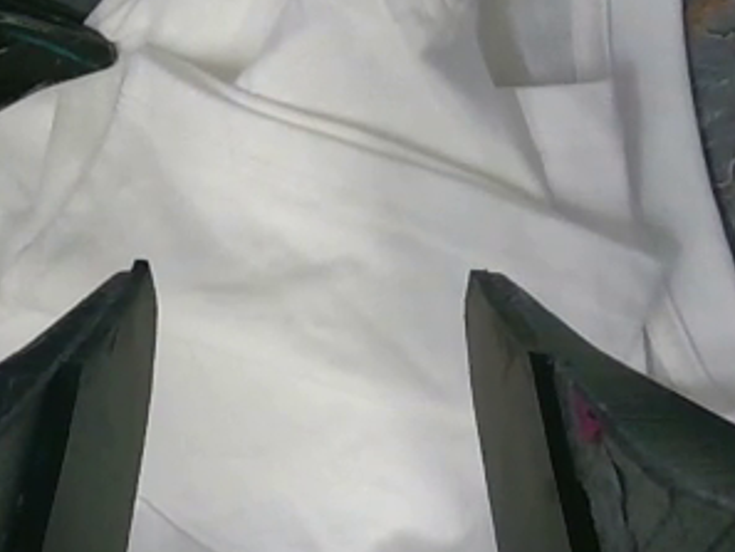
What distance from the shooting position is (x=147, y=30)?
323 millimetres

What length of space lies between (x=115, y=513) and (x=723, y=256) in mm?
205

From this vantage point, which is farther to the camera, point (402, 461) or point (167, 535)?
point (167, 535)

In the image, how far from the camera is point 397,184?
0.979ft

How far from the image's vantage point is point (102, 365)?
0.112m

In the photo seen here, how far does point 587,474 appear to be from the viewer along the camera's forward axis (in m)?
0.087

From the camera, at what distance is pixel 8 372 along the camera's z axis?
0.337 feet

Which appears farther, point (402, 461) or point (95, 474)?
point (402, 461)

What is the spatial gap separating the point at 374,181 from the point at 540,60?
2.47 inches

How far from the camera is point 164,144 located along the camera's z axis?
325mm

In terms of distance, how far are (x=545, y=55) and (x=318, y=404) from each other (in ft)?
0.439

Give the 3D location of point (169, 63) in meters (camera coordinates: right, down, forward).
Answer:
(-0.067, -0.072, 0.320)

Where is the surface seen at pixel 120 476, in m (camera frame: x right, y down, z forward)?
(-0.031, 0.025, 0.123)

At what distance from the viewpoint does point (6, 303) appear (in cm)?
37.0

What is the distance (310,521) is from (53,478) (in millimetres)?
266

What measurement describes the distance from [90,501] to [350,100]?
20.7 cm

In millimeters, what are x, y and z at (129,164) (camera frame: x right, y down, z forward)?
(-83, -39, 334)

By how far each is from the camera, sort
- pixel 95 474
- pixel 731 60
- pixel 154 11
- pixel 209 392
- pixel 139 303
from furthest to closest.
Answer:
pixel 209 392
pixel 154 11
pixel 731 60
pixel 139 303
pixel 95 474

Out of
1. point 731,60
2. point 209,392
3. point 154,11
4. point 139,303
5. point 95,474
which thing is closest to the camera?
point 95,474

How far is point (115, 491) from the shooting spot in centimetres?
12.0

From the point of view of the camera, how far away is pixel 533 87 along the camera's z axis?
0.280 meters

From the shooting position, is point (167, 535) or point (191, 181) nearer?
point (191, 181)

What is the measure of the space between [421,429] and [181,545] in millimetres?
112
